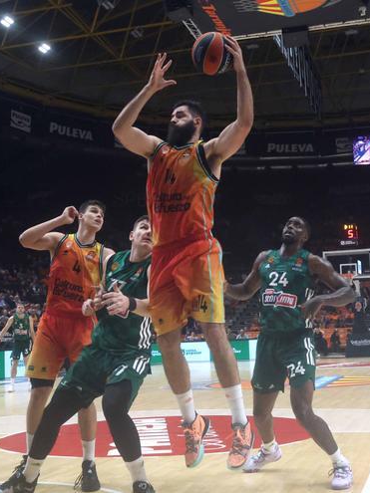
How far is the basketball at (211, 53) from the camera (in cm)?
438.3
